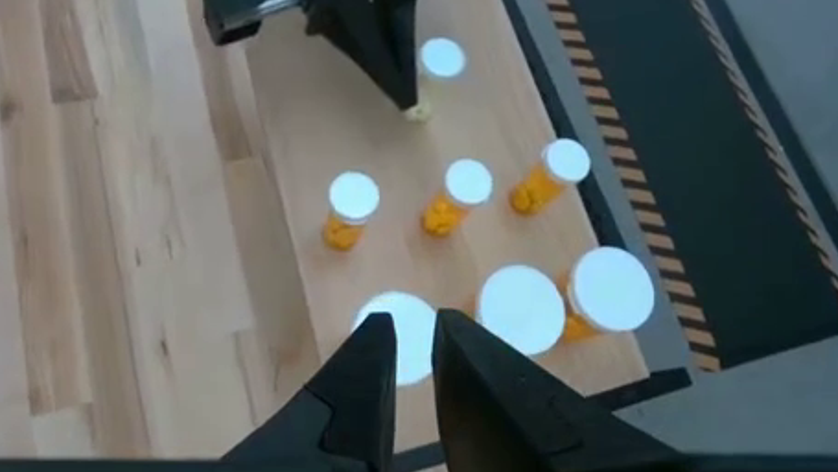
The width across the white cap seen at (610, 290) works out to 1.8 in.
